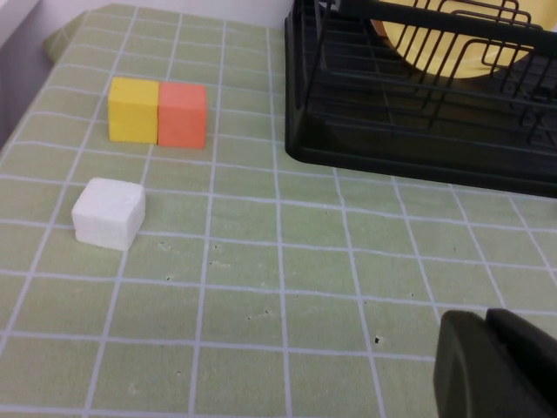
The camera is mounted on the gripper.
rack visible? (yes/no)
Yes.
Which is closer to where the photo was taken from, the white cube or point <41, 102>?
The white cube.
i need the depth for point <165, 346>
Approximately 28.5 cm.
